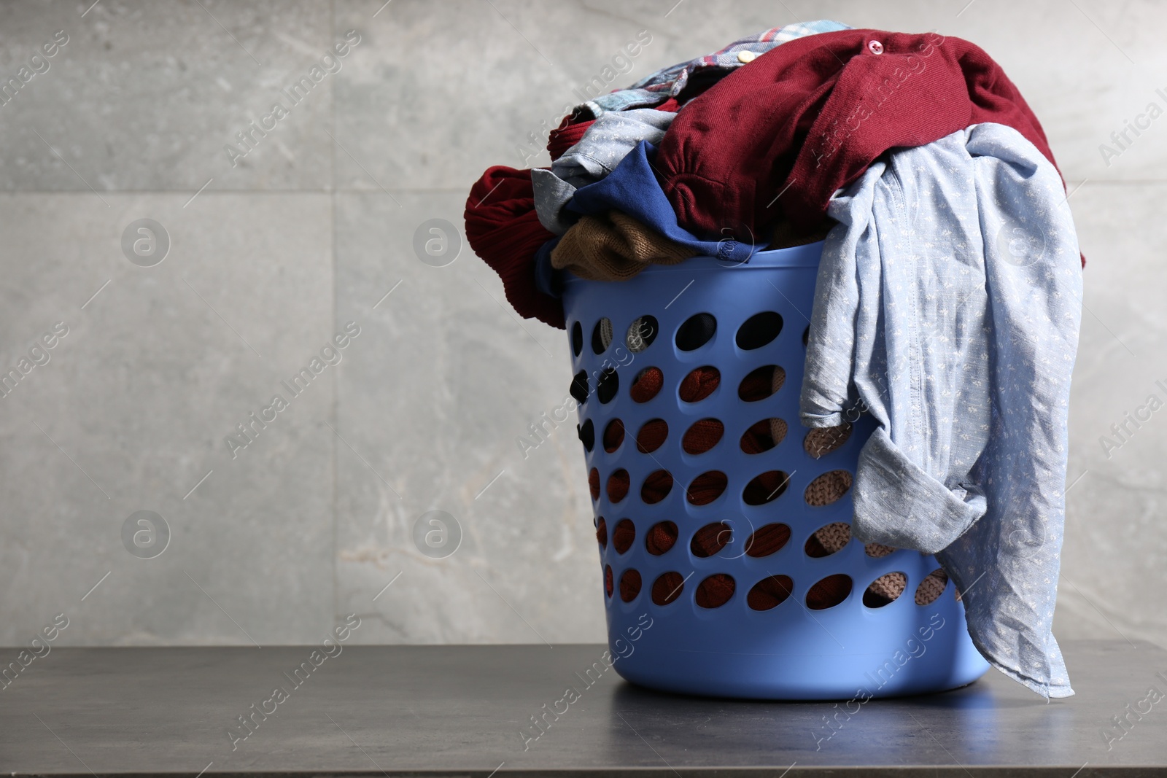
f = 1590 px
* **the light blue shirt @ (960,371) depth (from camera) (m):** 1.3
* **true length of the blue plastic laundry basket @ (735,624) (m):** 0.4
